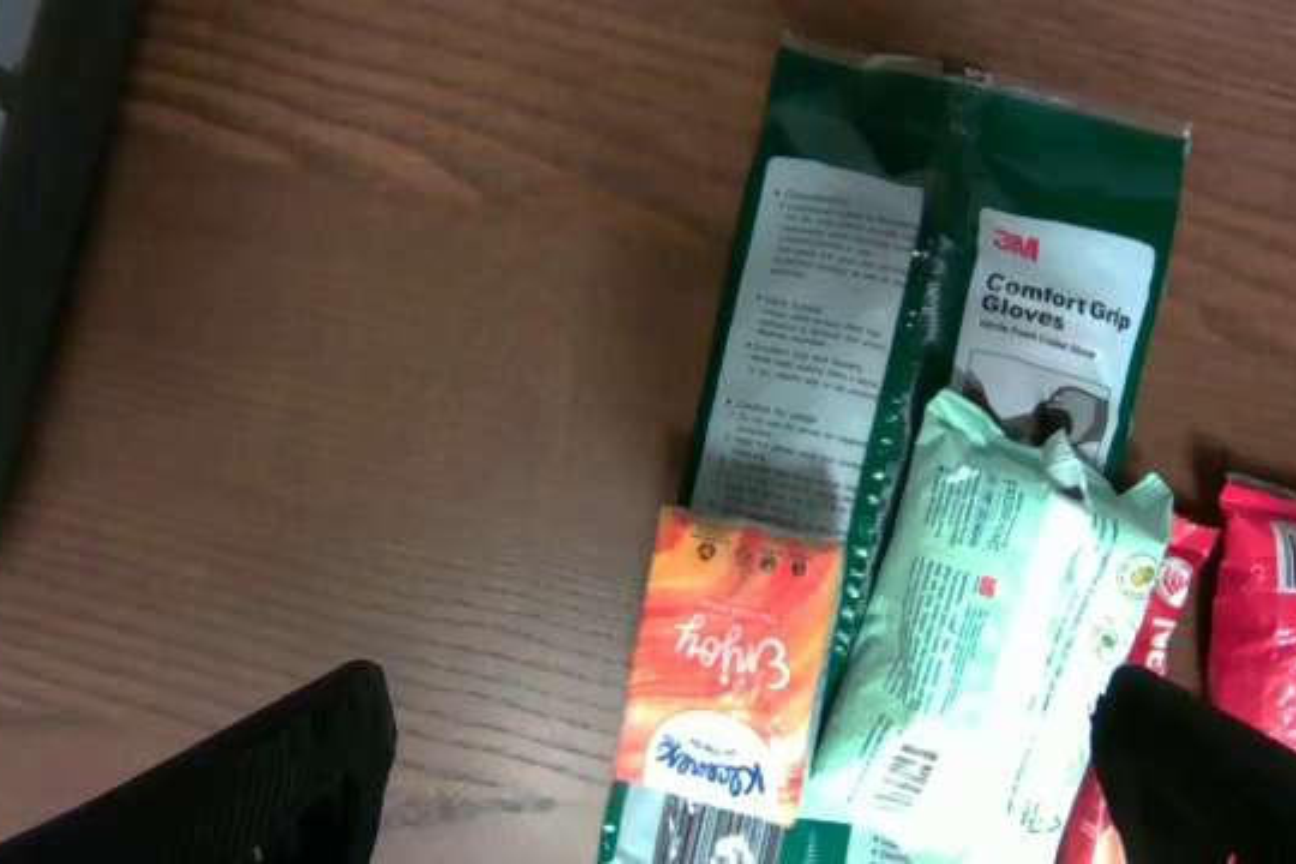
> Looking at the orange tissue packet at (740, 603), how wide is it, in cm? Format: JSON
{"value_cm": 4.9}
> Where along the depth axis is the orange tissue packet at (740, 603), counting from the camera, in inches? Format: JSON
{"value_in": 8.0}
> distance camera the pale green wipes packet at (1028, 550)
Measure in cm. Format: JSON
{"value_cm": 21.3}
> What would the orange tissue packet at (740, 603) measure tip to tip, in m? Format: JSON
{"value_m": 0.074}
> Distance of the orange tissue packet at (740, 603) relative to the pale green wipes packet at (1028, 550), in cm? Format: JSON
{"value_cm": 8.0}
